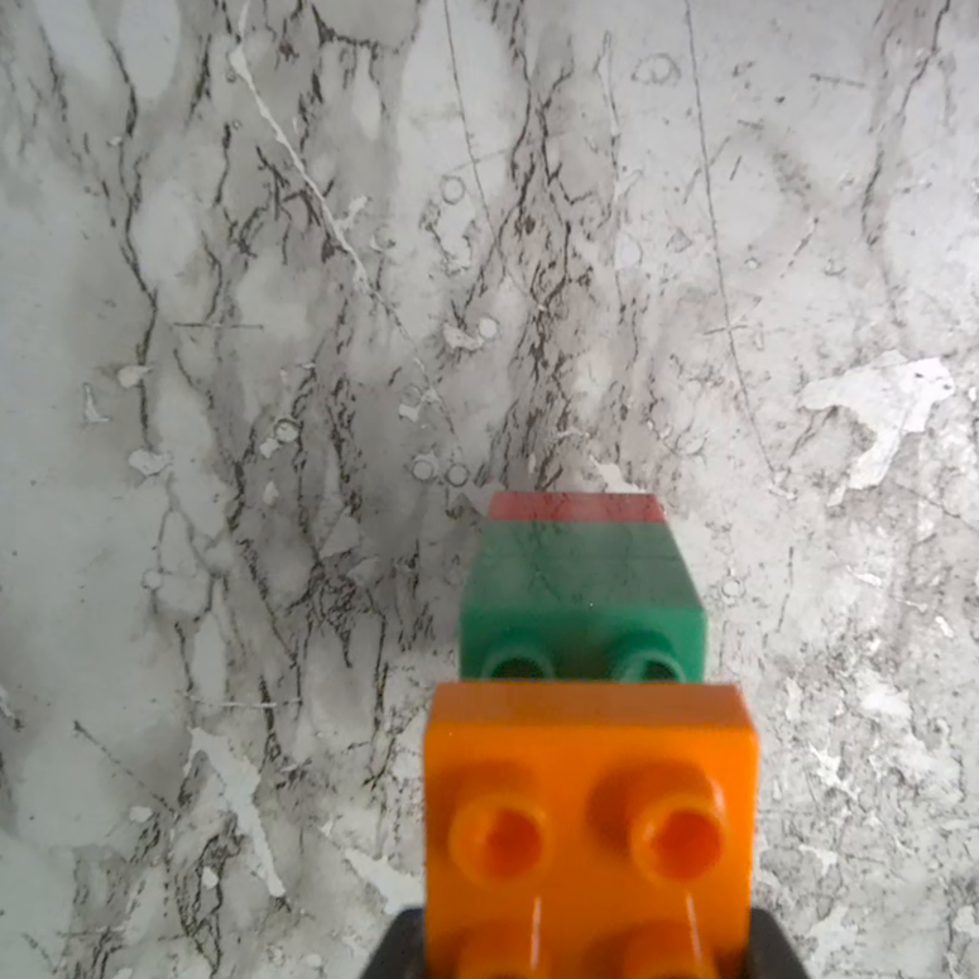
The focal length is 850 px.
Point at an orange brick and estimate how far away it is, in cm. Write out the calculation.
Pixel: (588, 782)
Edge pixels: (427, 945), (743, 945)
Size in pixels = 743 − 427 = 316 px
Physical size ≈ 2.8 cm
Depth = focal length × physical size ÷ size in pixels = 850 × 2.8 ÷ 316 = 7.5 cm
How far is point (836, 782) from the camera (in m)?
0.21
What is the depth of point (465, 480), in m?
0.19
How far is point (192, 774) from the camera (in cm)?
20.7
